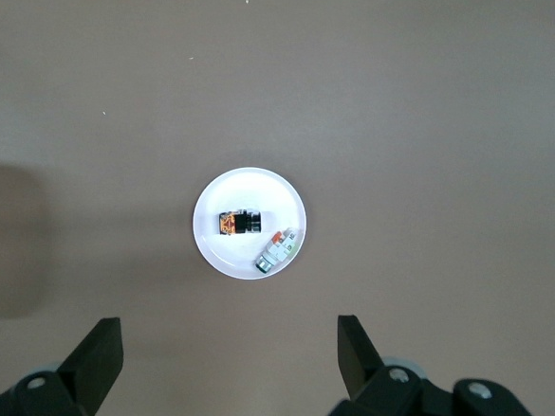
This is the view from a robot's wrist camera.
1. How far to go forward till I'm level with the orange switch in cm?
41.7 centimetres.
